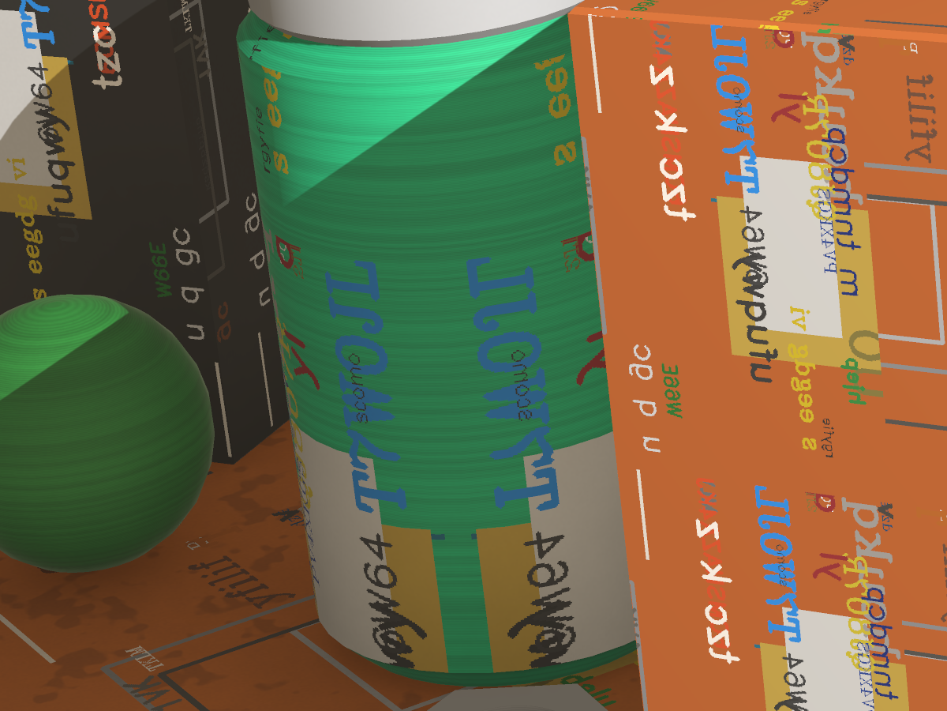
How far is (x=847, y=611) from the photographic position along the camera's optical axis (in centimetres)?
59.6

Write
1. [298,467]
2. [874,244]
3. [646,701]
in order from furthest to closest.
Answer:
[298,467] → [646,701] → [874,244]

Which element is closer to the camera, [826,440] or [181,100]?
[826,440]

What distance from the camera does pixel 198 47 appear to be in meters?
0.913

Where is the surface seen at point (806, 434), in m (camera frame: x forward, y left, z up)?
(0.588, -0.045, -0.011)

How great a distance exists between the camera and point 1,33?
0.925 metres

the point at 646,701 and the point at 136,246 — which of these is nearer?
the point at 646,701

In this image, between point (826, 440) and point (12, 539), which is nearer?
point (826, 440)

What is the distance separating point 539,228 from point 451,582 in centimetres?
7.2

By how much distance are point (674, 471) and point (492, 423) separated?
0.673ft

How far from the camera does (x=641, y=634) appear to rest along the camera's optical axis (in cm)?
61.5

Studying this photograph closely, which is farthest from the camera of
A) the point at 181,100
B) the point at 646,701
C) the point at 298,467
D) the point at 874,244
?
the point at 181,100

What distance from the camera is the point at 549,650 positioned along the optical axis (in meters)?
0.824

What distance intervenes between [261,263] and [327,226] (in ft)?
0.479

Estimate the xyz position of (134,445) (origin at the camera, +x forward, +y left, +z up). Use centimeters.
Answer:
(87.1, 6.7, -1.8)

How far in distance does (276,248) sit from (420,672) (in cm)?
8.6

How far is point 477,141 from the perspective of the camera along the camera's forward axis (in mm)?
784

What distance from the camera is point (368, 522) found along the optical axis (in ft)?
2.697

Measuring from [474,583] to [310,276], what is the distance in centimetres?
6.5

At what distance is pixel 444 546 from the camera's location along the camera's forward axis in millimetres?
816

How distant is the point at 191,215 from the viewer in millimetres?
920

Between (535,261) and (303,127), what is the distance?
4.8 centimetres

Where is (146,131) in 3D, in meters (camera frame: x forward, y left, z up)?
(0.917, 0.068, 0.047)
